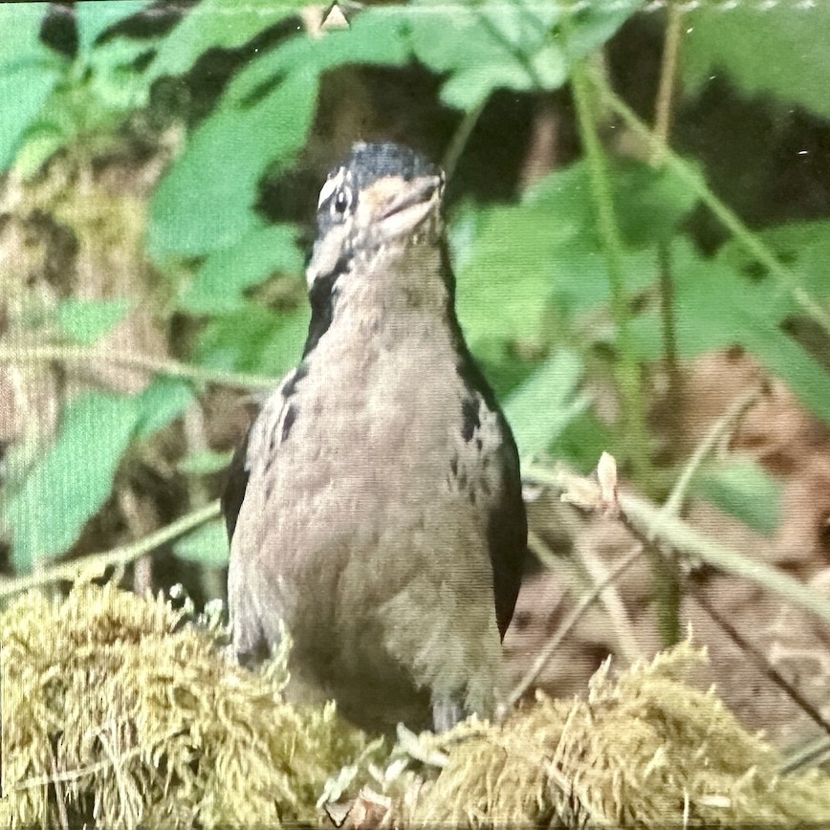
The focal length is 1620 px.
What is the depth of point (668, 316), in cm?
42.7
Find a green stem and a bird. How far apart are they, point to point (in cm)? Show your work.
Green stem: at (621, 338), depth ~ 42.8 cm
Bird: at (382, 473), depth ~ 42.4 cm
Difference across the image ~ 7.3 cm
Depth difference = 42.8 - 42.4 = 0.4 cm
Straight-line distance = sqrt(difference across the image**2 + depth difference**2) = sqrt(7.3**2 + 0.4**2) = 7.3 cm
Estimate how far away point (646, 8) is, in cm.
42.6
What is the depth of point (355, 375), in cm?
42.4
